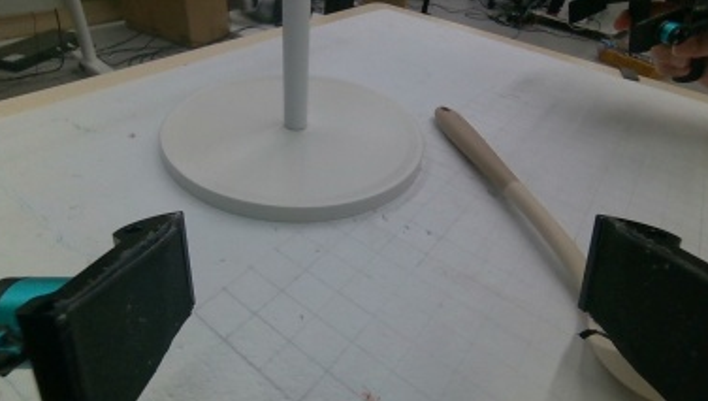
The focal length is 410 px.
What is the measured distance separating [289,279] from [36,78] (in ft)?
6.952

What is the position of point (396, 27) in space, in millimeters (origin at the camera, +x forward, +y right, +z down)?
(620, 64, -261)

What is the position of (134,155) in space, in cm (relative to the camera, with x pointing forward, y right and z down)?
(29.9, -16.3, -3.3)

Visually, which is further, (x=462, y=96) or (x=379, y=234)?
(x=462, y=96)

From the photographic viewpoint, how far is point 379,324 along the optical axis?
8.22 inches

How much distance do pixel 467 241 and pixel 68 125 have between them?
0.319 metres

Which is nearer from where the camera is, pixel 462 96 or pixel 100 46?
pixel 462 96

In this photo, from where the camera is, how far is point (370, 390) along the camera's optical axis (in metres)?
0.182

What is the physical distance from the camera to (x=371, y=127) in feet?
1.140

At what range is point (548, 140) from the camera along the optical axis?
1.279 ft

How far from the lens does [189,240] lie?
0.240 meters

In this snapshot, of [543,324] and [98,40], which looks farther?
[98,40]

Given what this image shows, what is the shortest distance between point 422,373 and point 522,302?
7.9 centimetres

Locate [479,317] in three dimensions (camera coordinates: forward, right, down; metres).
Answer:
(0.221, 0.067, 0.063)

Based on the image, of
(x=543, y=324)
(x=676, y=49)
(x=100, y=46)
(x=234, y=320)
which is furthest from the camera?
(x=100, y=46)

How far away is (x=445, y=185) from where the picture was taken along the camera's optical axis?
31.3cm

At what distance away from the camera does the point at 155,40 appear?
2.190 meters

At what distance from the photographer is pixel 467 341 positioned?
20.7 cm

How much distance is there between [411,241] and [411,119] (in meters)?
0.147

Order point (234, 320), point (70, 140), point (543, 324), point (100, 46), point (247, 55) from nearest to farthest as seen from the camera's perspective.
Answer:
point (234, 320) < point (543, 324) < point (70, 140) < point (247, 55) < point (100, 46)

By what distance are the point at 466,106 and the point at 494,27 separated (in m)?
2.890

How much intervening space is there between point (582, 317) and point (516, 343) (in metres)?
0.048

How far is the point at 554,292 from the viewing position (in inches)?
9.48
